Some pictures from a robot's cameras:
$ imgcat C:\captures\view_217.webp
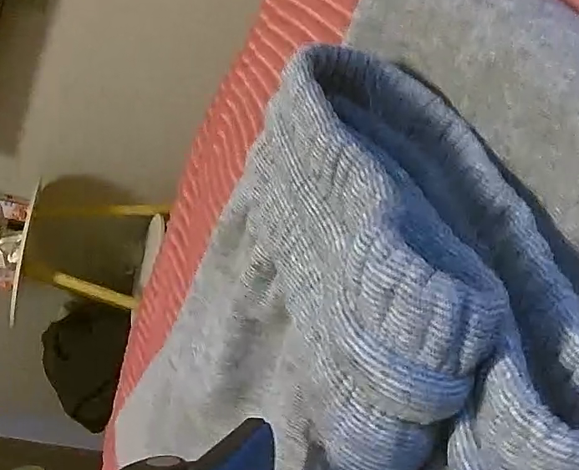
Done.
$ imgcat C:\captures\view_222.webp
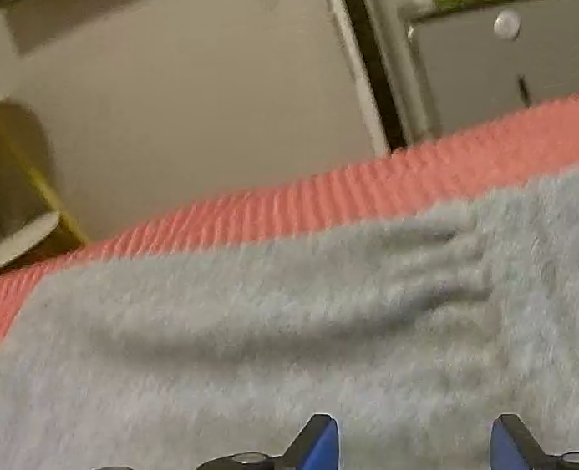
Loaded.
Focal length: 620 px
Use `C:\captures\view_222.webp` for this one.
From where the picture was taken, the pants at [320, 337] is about 0.2 m away.
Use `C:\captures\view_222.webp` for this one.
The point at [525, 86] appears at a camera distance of 1.3 m.
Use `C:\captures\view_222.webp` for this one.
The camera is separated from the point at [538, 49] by 1.3 m.
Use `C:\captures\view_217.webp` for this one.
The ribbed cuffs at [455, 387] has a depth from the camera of 0.1 m.
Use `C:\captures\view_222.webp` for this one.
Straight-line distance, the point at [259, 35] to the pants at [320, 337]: 1.7 m.
